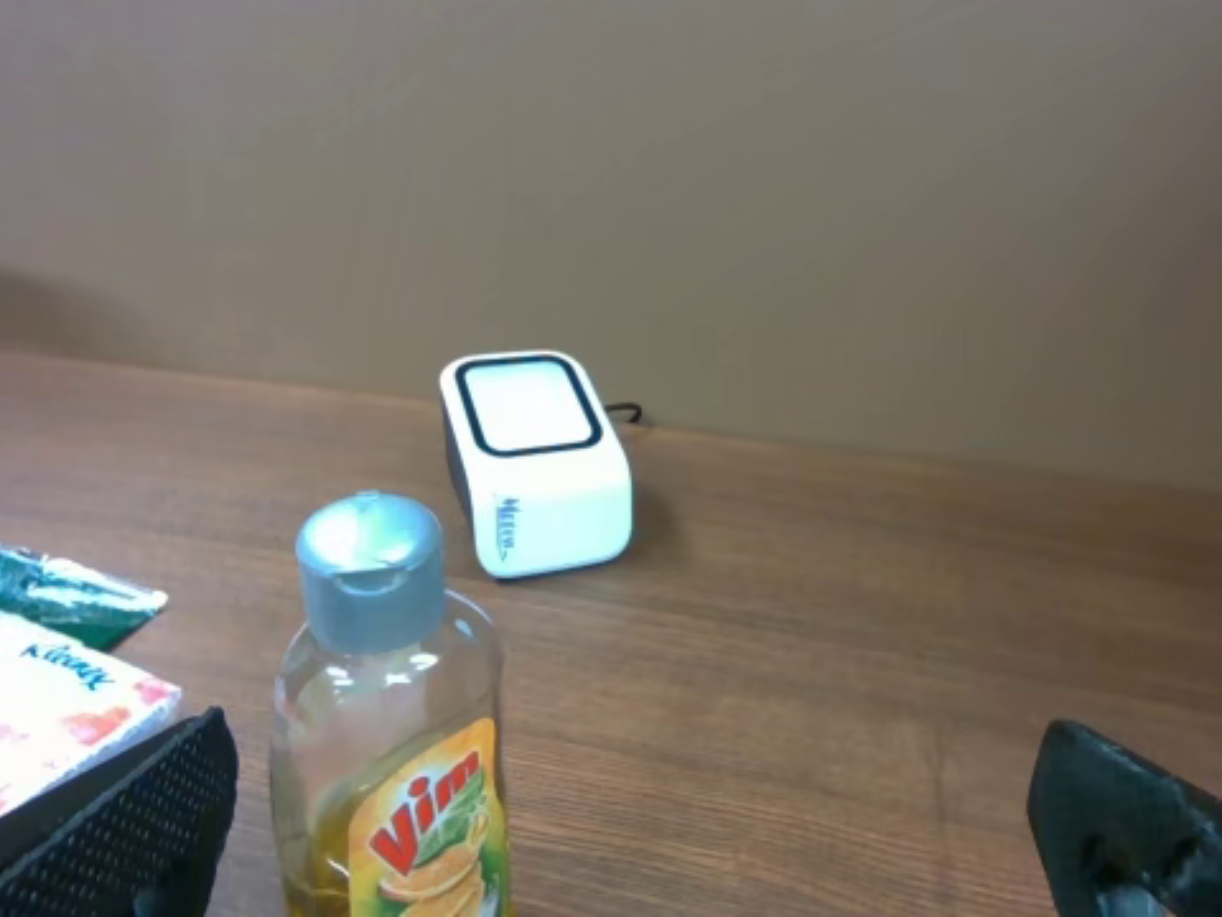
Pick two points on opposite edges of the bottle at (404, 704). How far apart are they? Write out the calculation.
Actual size ≈ 5.2 cm
Opposite edges: (275, 710), (496, 701)
Size in pixels = √((496 − 275)² + (710 − 701)²) = 221 px
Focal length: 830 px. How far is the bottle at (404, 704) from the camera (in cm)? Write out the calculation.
Distance from the camera = focal length × actual size ÷ size in pixels = 830 × 5.2 ÷ 221 = 19.5 cm
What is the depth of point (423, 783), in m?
0.194
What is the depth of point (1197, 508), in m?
0.563
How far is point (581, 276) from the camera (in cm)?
60.3
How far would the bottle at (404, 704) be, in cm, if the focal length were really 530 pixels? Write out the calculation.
Distance from the camera = focal length × actual size ÷ size in pixels = 530 × 5.2 ÷ 221 = 12.5 cm
